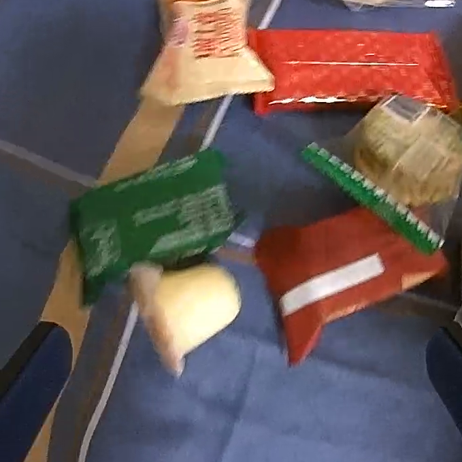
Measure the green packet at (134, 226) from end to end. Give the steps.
True size ≈ 7.0 cm
Endpoints: (79, 251), (225, 187)
Size in pixels = sqrt((225 - 79)^2 + (251 - 187)^2) = 159 px
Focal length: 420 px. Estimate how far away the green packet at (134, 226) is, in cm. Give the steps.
Distance from the camera = focal length * true size / size in pixels = 420 * 7.0 / 159 = 18.5 cm
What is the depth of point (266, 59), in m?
0.217
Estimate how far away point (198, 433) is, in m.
0.165
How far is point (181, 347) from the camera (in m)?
0.154
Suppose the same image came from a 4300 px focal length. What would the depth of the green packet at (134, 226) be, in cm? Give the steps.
Distance from the camera = focal length * true size / size in pixels = 4300 * 7.0 / 159 = 189.3 cm
